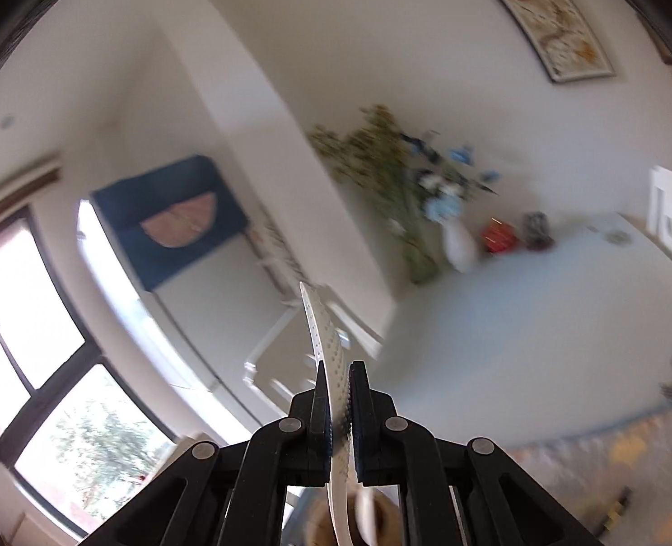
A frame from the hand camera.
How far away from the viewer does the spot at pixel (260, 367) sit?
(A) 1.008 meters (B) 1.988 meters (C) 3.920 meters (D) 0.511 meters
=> (D) 0.511 meters
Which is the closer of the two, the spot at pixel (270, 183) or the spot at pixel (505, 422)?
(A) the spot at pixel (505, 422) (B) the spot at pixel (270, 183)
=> (A) the spot at pixel (505, 422)
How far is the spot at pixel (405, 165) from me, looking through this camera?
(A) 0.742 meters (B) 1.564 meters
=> (A) 0.742 meters
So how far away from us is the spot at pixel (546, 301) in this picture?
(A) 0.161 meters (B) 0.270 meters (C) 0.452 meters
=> (C) 0.452 meters
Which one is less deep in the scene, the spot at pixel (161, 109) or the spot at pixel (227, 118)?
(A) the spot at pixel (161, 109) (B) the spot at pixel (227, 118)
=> (B) the spot at pixel (227, 118)
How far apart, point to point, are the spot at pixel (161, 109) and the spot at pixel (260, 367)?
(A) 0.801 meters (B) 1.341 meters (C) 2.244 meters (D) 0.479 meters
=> (B) 1.341 meters
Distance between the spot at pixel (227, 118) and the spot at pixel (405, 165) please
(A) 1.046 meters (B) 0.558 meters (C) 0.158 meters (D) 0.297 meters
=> (B) 0.558 meters
